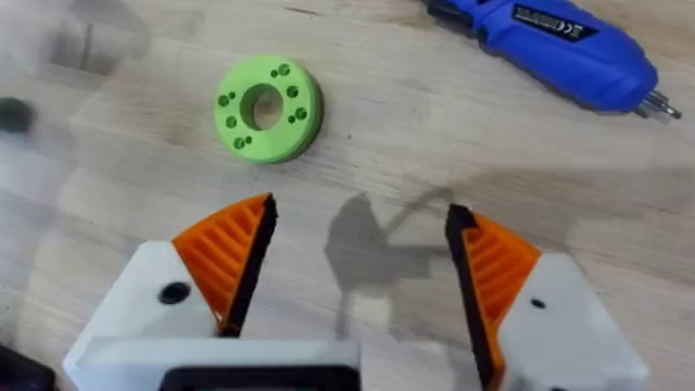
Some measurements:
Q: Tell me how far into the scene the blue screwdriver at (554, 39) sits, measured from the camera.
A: 24.4 cm.
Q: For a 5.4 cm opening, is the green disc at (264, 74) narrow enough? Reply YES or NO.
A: NO.
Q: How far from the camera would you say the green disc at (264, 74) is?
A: 31.6 cm.
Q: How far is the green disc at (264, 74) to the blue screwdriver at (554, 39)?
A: 20.7 cm.
